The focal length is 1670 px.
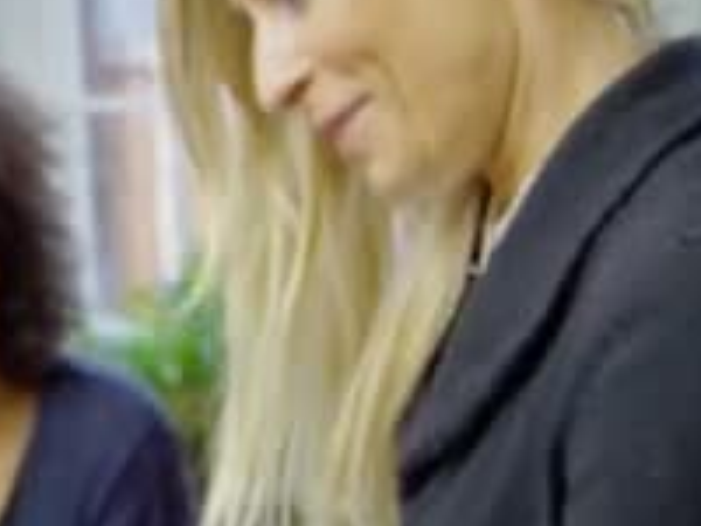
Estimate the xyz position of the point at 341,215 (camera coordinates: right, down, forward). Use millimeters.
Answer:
(-6, -28, 1008)

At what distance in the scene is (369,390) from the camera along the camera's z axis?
94cm

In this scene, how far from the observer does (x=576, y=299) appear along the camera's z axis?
73 centimetres

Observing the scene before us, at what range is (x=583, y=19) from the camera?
806 millimetres

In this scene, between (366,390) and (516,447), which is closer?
(516,447)

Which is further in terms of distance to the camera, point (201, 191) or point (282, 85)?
point (201, 191)

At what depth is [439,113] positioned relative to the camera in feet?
2.67

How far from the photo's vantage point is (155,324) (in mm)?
2364

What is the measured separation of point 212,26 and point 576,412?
0.38 meters

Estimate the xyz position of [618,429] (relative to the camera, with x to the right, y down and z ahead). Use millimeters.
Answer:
(101, 63, 661)

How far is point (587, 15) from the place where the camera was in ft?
2.65

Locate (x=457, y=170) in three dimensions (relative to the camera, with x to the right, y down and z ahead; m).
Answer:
(0.05, -0.05, 0.85)

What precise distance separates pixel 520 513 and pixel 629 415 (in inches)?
3.7

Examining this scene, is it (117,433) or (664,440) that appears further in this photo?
(117,433)

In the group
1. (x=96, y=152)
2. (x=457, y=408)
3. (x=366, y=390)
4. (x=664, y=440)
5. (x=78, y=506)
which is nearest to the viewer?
(x=664, y=440)

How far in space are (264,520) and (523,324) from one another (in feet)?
1.17

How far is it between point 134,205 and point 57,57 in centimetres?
29

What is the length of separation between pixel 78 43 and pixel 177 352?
0.77 meters

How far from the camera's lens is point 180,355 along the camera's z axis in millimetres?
2295

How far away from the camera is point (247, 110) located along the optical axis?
1.01 m

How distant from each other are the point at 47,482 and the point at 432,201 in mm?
871

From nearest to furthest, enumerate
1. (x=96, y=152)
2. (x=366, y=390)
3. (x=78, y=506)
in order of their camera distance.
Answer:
(x=366, y=390)
(x=78, y=506)
(x=96, y=152)

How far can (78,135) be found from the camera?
2.82 metres
